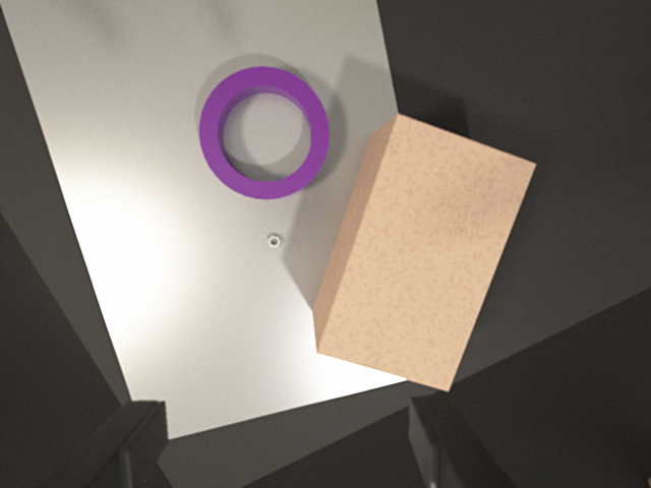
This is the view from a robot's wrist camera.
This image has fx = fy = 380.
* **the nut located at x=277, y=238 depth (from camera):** 14 inches
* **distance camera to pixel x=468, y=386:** 52 inches
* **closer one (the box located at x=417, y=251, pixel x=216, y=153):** the box located at x=417, y=251
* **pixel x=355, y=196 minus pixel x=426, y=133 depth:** 3 inches
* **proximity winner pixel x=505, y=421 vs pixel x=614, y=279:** pixel x=614, y=279
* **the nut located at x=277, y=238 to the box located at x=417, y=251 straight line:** 5 inches
